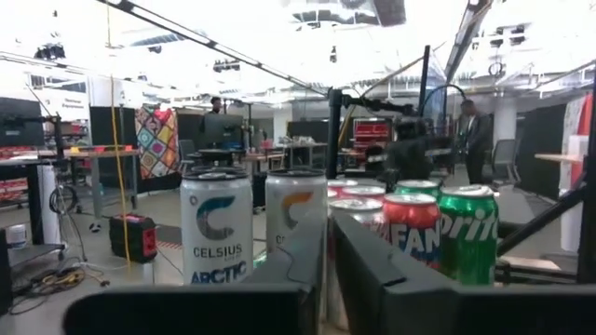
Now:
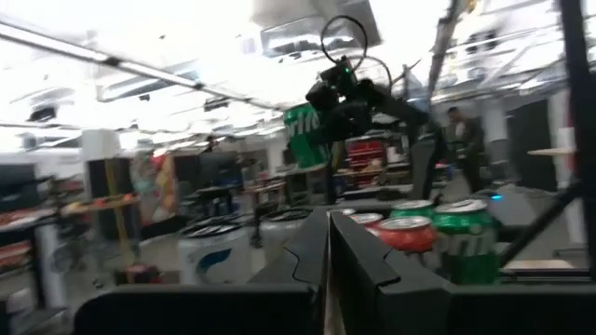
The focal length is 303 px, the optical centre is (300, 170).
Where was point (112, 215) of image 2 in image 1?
[113, 164]
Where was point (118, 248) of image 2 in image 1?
[116, 197]
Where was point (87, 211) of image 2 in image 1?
[87, 157]
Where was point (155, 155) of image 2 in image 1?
[161, 110]
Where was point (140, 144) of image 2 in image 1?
[145, 97]
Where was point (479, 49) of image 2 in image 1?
[504, 43]
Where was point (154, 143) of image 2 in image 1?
[159, 98]
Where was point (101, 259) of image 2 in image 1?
[98, 205]
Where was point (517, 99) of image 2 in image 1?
[533, 100]
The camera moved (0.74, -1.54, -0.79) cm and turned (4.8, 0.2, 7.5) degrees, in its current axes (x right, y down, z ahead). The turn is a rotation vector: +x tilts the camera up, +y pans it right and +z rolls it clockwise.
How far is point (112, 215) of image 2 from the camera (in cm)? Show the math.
In image 1: (113, 164)
Lens distortion: small
With the camera's turn undone = (113, 164) rotated by (-4.8, -0.2, -7.5) degrees = (113, 214)
Disparity in x = 113 - 112 = 1 px, too small to triangulate
Depth by eye ≈ 387.5 cm
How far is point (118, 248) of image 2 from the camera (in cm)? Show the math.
In image 1: (116, 197)
Lens distortion: small
With the camera's turn undone = (116, 197) rotated by (-4.8, -0.2, -7.5) degrees = (119, 247)
Disparity in x = 119 - 118 = 1 px, too small to triangulate
Depth by eye ≈ 391.8 cm
